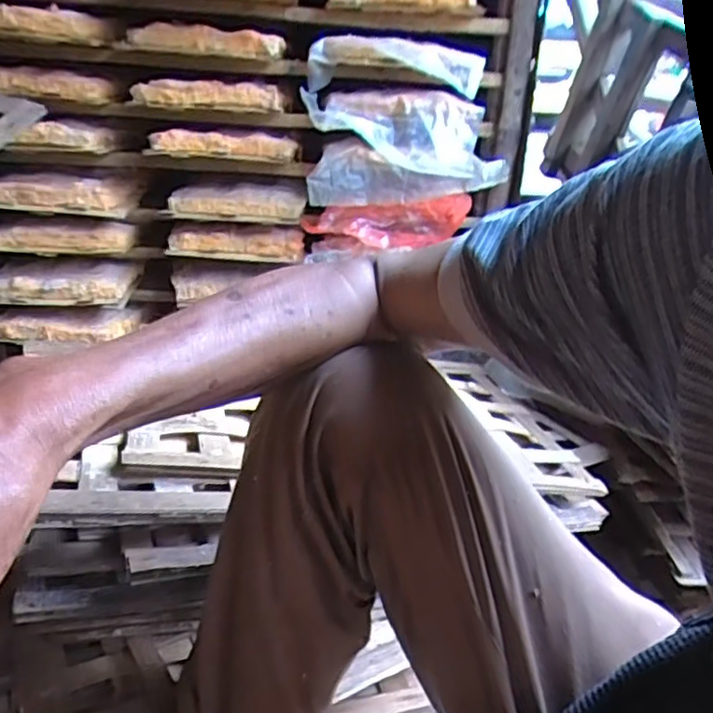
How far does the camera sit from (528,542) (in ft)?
1.326

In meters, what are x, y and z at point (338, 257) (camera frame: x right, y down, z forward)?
(-0.030, -0.164, 1.062)

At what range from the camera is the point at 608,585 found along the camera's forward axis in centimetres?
42.6

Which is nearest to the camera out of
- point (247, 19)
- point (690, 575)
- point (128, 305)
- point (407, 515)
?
point (407, 515)

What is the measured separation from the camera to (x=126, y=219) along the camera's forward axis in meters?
1.060

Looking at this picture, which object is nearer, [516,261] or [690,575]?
[516,261]

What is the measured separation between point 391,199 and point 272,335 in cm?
74.9

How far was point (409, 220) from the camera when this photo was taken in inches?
42.41

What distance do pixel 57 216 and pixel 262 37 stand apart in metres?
0.433

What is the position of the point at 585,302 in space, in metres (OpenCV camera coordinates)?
(0.107, -0.025, 0.301)

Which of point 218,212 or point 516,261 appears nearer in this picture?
point 516,261

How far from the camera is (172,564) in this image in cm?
52.6

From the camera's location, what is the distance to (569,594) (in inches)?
16.01

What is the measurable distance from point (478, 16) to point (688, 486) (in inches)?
36.93

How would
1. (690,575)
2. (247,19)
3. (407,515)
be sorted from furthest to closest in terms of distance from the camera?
(247,19), (690,575), (407,515)

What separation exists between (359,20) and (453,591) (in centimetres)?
88.6

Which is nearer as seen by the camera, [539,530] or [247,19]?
[539,530]

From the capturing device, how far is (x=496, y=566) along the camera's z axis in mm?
386

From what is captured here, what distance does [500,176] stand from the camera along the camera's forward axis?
103.6cm

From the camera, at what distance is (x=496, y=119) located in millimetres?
1084

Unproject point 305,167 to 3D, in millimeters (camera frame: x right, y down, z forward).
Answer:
(-87, -325, 1105)

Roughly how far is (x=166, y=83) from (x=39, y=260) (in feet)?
1.154

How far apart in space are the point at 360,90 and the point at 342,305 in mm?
718
